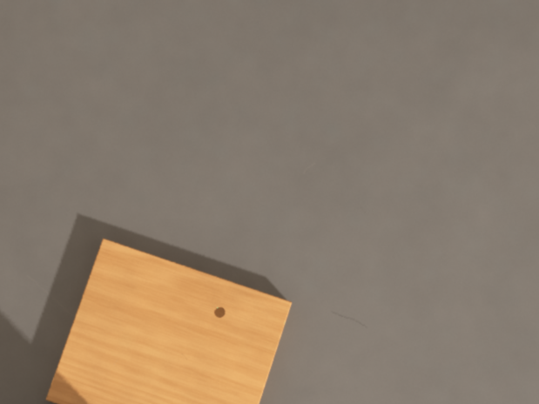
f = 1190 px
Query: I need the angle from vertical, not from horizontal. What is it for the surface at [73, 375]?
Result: 90°
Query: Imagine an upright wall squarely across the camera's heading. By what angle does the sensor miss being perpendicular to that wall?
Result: 11°
